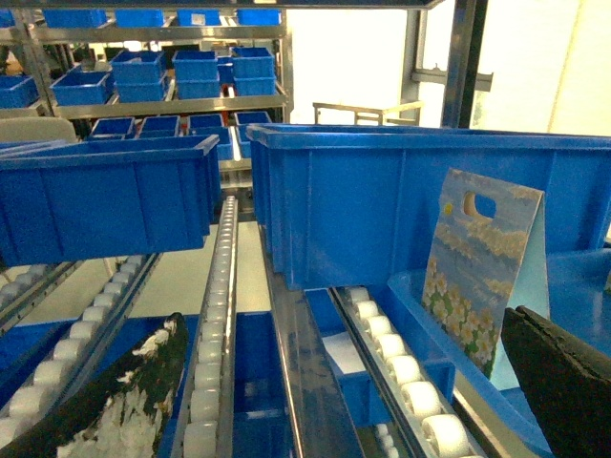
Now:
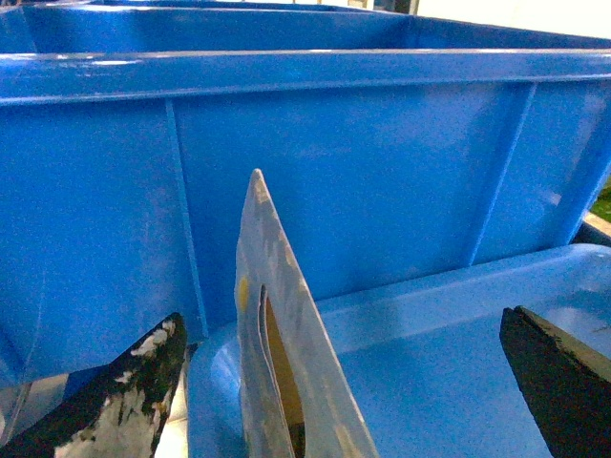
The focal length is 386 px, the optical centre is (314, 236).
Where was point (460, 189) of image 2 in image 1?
hidden
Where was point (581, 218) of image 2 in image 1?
[602, 235]
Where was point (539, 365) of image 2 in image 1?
on the gripper
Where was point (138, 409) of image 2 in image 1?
on the gripper
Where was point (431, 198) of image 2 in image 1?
hidden
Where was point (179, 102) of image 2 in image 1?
[407, 155]
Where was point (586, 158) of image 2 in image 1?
[597, 192]
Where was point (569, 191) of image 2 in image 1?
[591, 212]
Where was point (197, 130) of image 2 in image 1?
[411, 166]
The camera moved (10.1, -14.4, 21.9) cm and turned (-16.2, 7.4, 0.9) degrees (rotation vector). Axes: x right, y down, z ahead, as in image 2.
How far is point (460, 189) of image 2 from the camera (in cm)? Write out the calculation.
Same point in image 1: hidden, so can't triangulate
Depth by eye ≈ 24.6 cm
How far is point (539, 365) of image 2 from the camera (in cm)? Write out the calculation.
Same point in image 1: it moves with the camera, so can't triangulate
Depth by eye ≈ 8.8 cm
